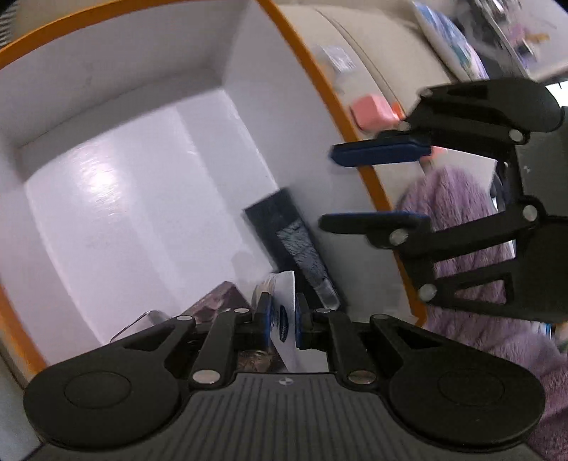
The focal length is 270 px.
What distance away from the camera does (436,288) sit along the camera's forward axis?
3.89 inches

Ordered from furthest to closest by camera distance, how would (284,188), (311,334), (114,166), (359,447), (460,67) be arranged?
1. (460,67)
2. (284,188)
3. (114,166)
4. (311,334)
5. (359,447)

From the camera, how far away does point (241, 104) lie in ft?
0.750

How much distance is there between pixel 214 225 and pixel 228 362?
166mm

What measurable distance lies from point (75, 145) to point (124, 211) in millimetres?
80

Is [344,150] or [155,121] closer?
[344,150]

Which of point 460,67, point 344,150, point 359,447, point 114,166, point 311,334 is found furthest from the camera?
point 460,67

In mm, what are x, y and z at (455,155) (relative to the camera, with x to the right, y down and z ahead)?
(376, -182, 480)

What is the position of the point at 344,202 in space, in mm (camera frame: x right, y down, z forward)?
(44, -26, 193)

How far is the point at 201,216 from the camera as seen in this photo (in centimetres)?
21.7

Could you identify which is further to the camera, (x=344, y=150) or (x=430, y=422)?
(x=344, y=150)

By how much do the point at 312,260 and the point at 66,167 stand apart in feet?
0.768

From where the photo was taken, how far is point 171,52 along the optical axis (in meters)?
0.171

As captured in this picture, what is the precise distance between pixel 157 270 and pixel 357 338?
0.555 feet

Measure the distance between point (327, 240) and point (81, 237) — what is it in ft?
0.681

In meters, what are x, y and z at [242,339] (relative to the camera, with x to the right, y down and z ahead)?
(-0.016, 0.038, 0.092)

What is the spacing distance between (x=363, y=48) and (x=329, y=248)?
17.72 inches

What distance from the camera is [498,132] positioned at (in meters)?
0.090

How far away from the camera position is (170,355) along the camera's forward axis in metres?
0.069

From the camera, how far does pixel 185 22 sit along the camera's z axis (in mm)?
144

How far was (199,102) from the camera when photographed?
0.225m

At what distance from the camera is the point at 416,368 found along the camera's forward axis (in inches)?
2.32

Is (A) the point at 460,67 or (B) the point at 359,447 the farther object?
(A) the point at 460,67
